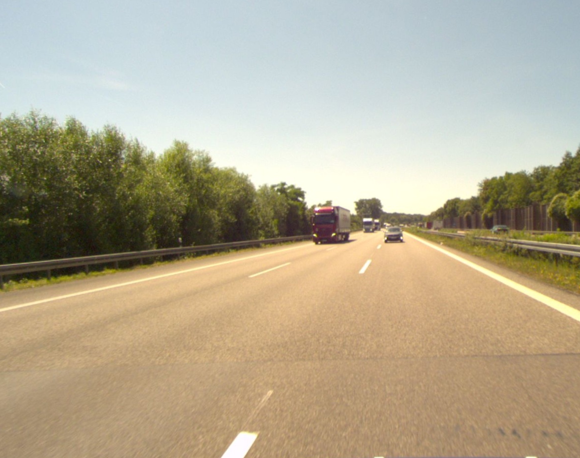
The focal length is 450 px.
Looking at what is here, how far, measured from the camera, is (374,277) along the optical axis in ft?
46.9

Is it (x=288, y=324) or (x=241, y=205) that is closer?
(x=288, y=324)

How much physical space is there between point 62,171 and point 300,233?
153 feet

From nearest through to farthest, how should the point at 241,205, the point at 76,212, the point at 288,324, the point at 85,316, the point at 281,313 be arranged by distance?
the point at 288,324 < the point at 281,313 < the point at 85,316 < the point at 76,212 < the point at 241,205

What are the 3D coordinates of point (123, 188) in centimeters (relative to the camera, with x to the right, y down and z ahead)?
(-881, -219, 2738)

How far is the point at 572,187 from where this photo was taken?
6156 centimetres

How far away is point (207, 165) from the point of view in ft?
133

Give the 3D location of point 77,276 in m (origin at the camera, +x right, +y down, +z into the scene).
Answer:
(-8.98, 2.12, 22.10)

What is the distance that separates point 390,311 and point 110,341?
4.81 m

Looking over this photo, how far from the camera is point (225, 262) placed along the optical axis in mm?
25257

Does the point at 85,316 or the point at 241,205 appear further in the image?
the point at 241,205

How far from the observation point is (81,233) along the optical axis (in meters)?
25.0

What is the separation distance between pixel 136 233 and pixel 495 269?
2113 centimetres

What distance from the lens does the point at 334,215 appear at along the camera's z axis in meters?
48.6

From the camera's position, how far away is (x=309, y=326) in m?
7.74

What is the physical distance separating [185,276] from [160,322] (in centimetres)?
932

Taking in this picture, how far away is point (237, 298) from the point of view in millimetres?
11741

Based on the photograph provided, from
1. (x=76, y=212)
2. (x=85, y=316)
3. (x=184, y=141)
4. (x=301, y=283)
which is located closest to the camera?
(x=85, y=316)

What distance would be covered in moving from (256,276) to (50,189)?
11713 millimetres

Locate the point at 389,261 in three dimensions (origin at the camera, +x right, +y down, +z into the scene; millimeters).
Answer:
(4692, 1522, 20162)

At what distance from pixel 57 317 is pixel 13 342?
226 centimetres

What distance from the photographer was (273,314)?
908 centimetres

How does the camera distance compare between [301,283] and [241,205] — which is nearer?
[301,283]
